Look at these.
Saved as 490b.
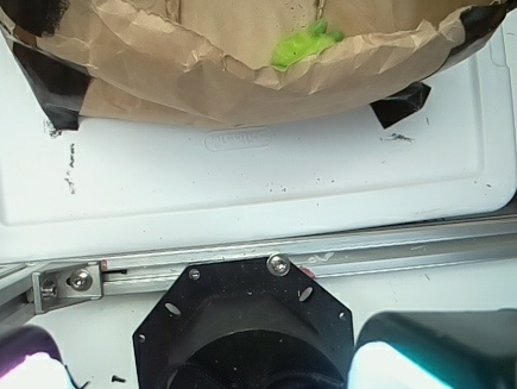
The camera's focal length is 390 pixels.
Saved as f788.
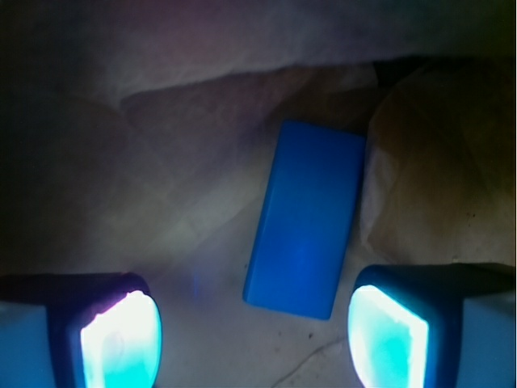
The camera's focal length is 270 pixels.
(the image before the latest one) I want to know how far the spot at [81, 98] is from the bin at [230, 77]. 11.3 centimetres.
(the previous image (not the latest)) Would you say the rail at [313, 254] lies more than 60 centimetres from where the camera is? No.
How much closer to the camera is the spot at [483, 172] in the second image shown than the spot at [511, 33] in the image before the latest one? 21.2 centimetres.
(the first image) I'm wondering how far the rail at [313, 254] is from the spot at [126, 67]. 18.2 centimetres.
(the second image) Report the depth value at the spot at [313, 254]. 8.8 centimetres.
